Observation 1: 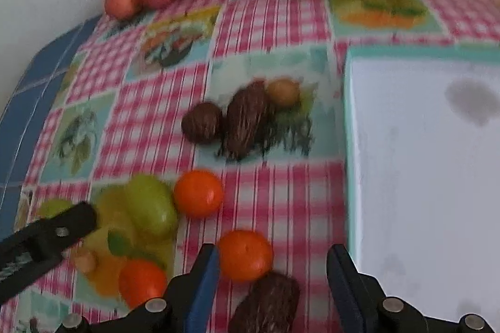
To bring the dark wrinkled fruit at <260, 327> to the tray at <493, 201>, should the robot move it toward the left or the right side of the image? right
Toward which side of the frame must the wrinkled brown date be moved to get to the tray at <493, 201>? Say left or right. right
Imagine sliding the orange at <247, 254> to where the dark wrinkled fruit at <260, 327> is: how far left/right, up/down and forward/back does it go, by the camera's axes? 0.008 m right, 0.039 m down and 0.020 m back
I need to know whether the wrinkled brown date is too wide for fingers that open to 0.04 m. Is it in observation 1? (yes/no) no
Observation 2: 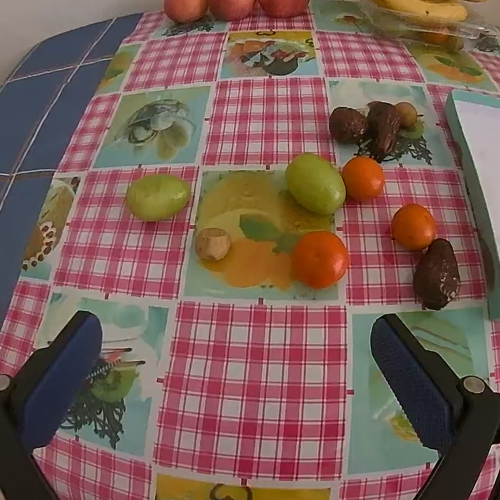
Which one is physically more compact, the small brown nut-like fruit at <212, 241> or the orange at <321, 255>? the small brown nut-like fruit
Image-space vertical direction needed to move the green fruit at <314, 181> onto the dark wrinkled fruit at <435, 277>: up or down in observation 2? down
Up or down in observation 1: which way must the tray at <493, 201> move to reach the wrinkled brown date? up
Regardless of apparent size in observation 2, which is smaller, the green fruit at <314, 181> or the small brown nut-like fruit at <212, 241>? the small brown nut-like fruit
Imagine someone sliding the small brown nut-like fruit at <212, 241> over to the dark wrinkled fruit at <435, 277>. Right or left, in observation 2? right
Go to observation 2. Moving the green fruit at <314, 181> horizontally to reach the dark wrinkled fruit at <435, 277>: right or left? right
